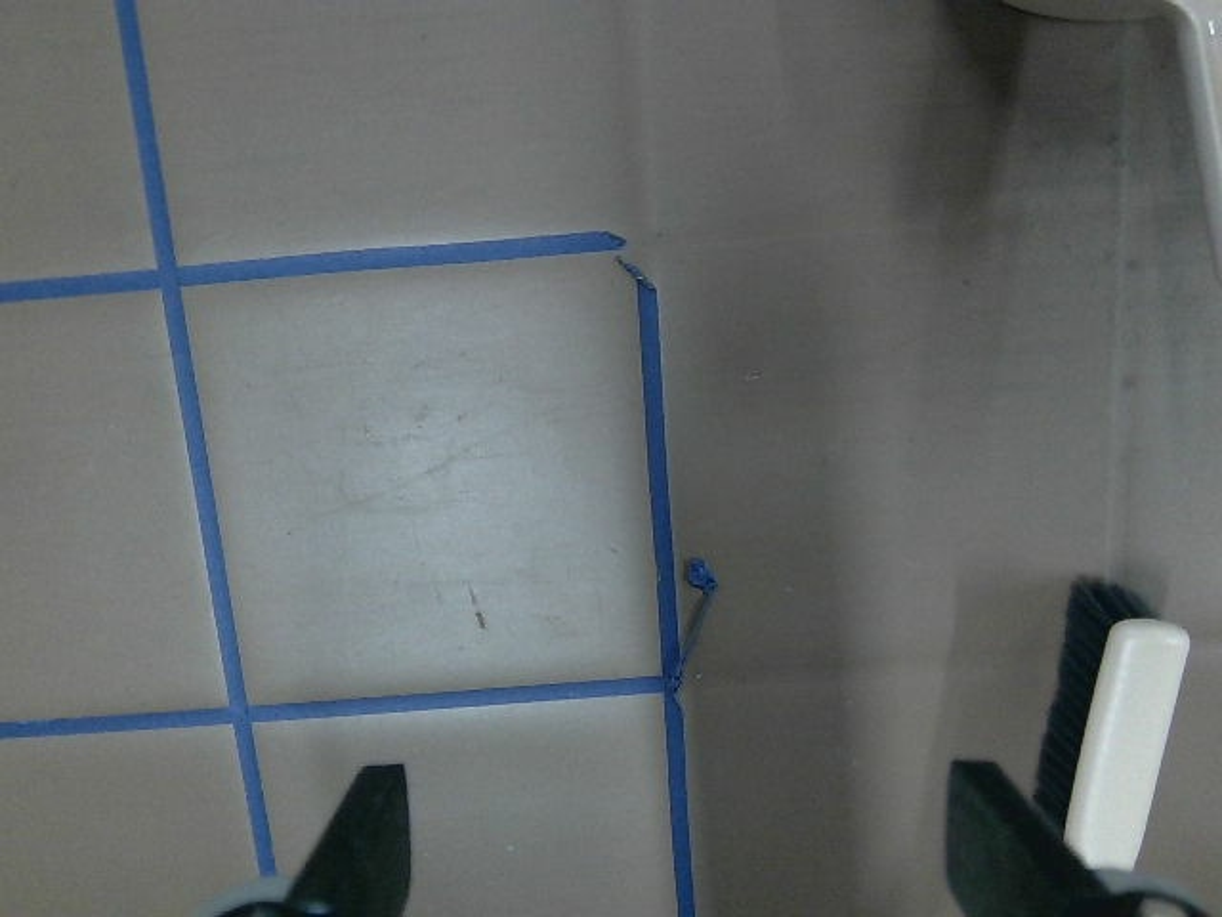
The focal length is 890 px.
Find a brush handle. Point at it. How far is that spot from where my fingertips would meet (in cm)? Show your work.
Where the fingertips would meet: at (684, 779), depth: about 16.0 cm
Brush handle: at (1148, 650), depth: about 42.6 cm
Forward = object depth - fingertip depth = 42.6 - 16.0 = 26.6 cm
Right of the fingertips: about 24.4 cm
Down from the fingertips: about 3.3 cm
Total distance = sqrt(forward^2 + right^2 + down^2) = sqrt(26.6^2 + 24.4^2 + 3.3^2) = 36.2 cm
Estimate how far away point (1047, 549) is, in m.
0.475
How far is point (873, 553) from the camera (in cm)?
47.6
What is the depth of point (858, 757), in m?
0.498
